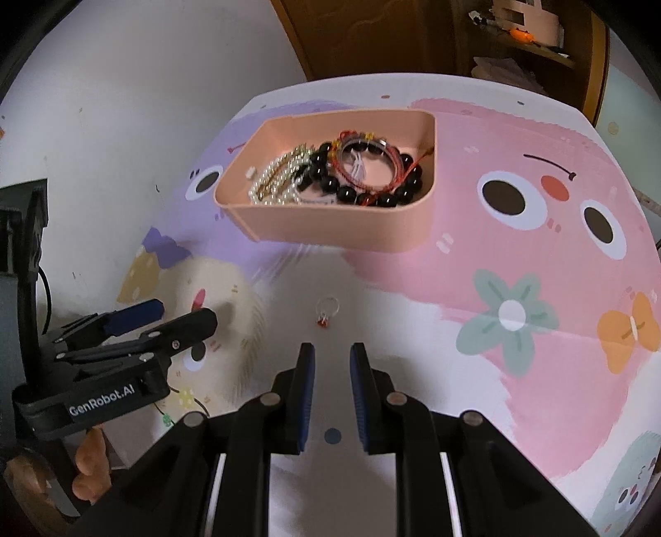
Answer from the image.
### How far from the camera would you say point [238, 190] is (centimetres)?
21.9

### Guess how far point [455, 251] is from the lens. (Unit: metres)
0.162

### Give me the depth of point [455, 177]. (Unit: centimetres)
19.0

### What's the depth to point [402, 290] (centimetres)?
16.2

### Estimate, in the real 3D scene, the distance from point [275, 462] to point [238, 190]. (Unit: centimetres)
23.0

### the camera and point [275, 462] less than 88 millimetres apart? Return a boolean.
false

